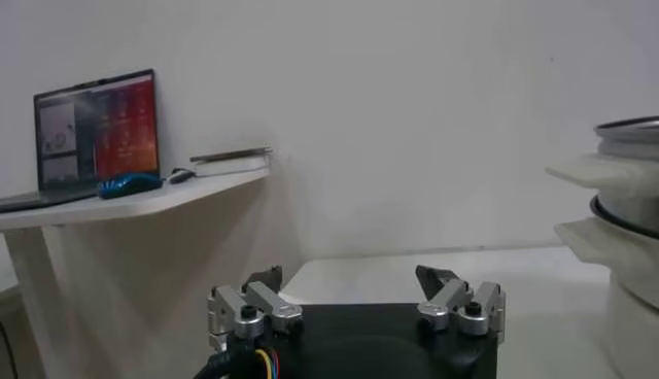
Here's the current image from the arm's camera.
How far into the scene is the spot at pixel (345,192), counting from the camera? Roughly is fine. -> approximately 69 centimeters
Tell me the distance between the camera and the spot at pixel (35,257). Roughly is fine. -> approximately 73 centimeters
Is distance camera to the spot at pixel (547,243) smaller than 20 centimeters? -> no
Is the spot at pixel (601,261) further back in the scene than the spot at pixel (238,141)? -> no
